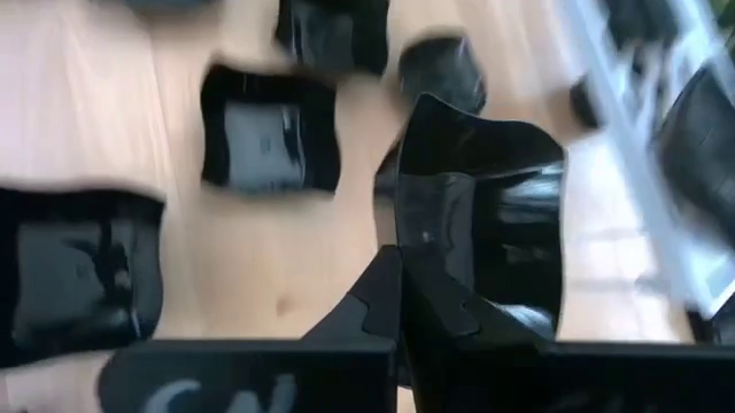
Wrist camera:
Work out which of the spot at pixel <541, 79> and the spot at pixel <316, 132> is closer to the camera.
A: the spot at pixel <541, 79>
B: the spot at pixel <316, 132>
B
Estimate the distance between the camera and the spot at pixel <647, 59>.
A: 1.057m
B: 0.521m
C: 0.257m
D: 2.143m
C
Which one is more in the foreground, the spot at pixel <279, 18> or the spot at pixel <20, 110>?
A: the spot at pixel <20, 110>
B: the spot at pixel <279, 18>
A
Quick one: depth of the spot at pixel <441, 115>?
A: 0.150m
B: 0.089m
A
What's the camera depth reading for the spot at pixel <63, 116>?
A: 0.649m
B: 0.222m
C: 0.380m
D: 0.130m
B
